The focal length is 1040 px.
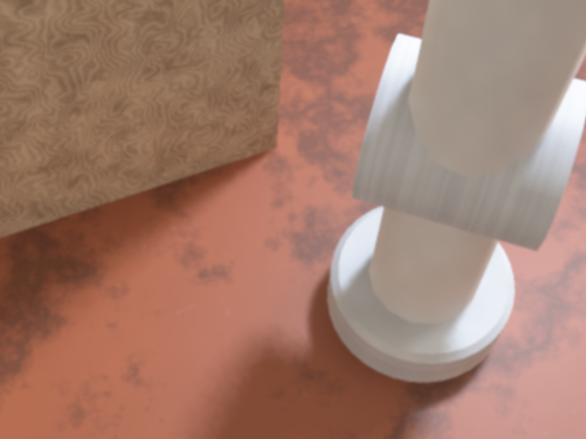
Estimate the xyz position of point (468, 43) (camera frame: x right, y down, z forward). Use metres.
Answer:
(0.060, -0.060, 0.359)

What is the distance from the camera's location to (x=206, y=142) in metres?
0.635

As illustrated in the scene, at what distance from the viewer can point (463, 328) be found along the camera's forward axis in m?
0.575

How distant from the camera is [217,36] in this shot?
55.4 centimetres

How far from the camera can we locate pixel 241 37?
1.849 feet

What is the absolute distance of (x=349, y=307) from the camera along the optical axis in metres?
0.579

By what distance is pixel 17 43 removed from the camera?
496mm

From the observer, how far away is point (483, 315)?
1.903ft

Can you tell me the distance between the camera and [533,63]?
14.16 inches

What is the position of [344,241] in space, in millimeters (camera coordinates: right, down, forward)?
(29, 13, 601)

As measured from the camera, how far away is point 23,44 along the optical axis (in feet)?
1.637

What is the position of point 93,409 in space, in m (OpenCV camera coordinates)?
(-0.111, 0.106, 0.578)
